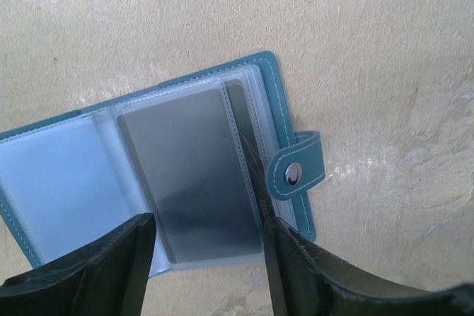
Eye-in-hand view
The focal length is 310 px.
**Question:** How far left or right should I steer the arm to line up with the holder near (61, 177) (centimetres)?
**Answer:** Looks like 8.1 cm to the left.

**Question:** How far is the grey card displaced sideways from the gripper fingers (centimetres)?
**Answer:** Just about 0.9 cm to the left.

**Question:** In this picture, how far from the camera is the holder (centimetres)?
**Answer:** 16.5 cm, roughly.

